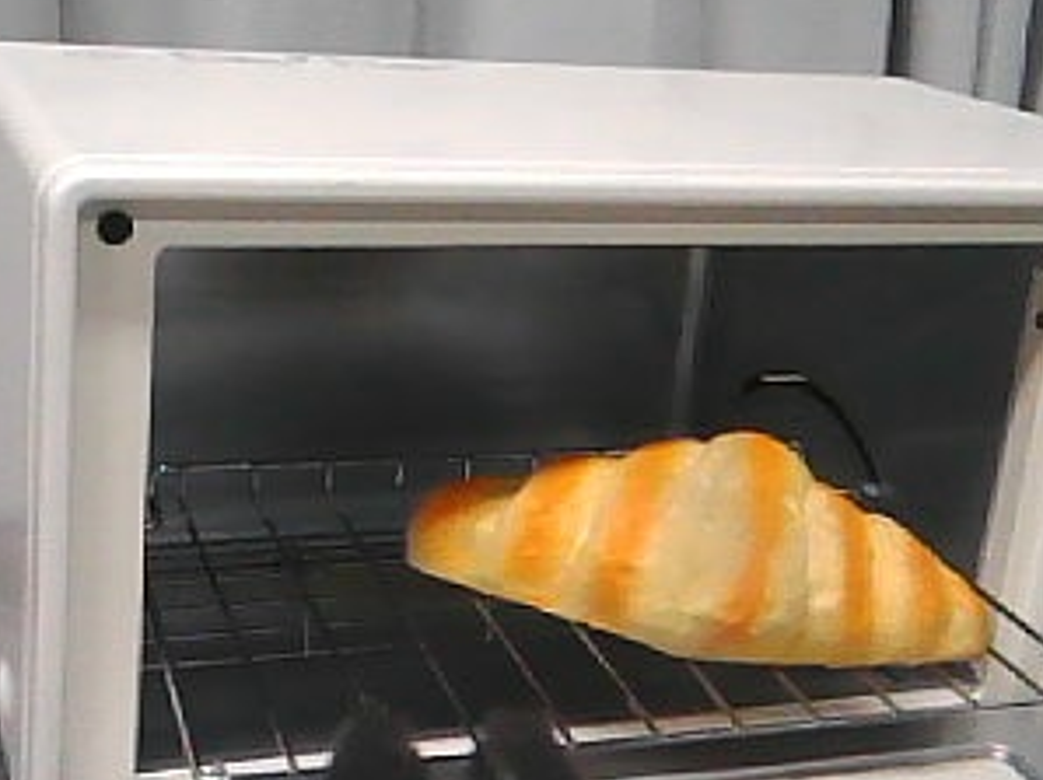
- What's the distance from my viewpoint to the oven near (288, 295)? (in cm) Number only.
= 59.9
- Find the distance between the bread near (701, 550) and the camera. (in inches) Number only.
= 17.3
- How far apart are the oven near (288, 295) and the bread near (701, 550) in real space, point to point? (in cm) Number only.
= 21.2
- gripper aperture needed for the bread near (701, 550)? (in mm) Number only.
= 59
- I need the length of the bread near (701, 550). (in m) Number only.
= 0.139
